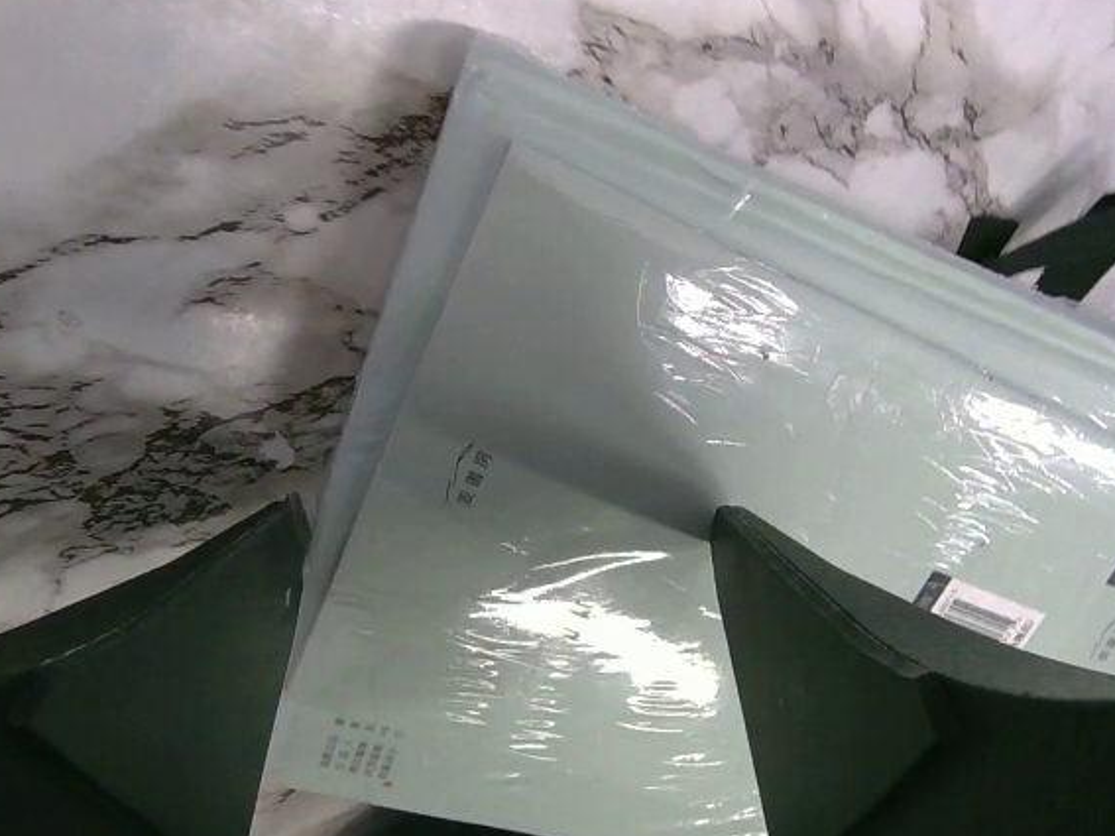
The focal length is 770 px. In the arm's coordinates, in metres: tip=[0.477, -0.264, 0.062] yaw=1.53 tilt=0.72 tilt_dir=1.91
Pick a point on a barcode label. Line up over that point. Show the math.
Barcode label: at (984, 612)
Going straight down, the gripper lands at: (512, 522)
Error right in the picture ~ 0.080 m
Error up in the picture ~ -0.029 m
Picture right, in the arm's axes = (cos(yaw), sin(yaw)) = (cos(1.53), sin(1.53)) = (0.041, 0.999)
Picture up, in the arm's axes = (-sin(yaw), cos(yaw)) = (-0.999, 0.041)
Move = error right * picture right + error up * picture up = 0.080 * (0.041, 0.999) + (-0.029) * (-0.999, 0.041) = (0.032, 0.079) m
Target = tip + move = (0.477, -0.264) + (0.032, 0.079) = (0.509, -0.185) m
Length of the move = sqrt(0.032**2 + 0.079**2) = 0.085 m
Lined up to begin with (within 0.02 m)? 0.085 >= 0.02, so no
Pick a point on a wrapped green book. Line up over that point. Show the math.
Wrapped green book: at (738, 435)
Going straight down, the gripper lands at: (512, 522)
Error right in the picture ~ 0.038 m
Error up in the picture ~ 0.016 m
Picture right, in the arm's axes = (cos(yaw), sin(yaw)) = (cos(1.53), sin(1.53)) = (0.041, 0.999)
Picture up, in the arm's axes = (-sin(yaw), cos(yaw)) = (-0.999, 0.041)
Move = error right * picture right + error up * picture up = 0.038 * (0.041, 0.999) + 0.016 * (-0.999, 0.041) = (-0.014, 0.039) m
Target = tip + move = (0.477, -0.264) + (-0.014, 0.039) = (0.463, -0.225) m
Length of the move = sqrt((-0.014)**2 + 0.039**2) = 0.041 m
Lined up to begin with (within 0.02 m)? 0.041 >= 0.02, so no
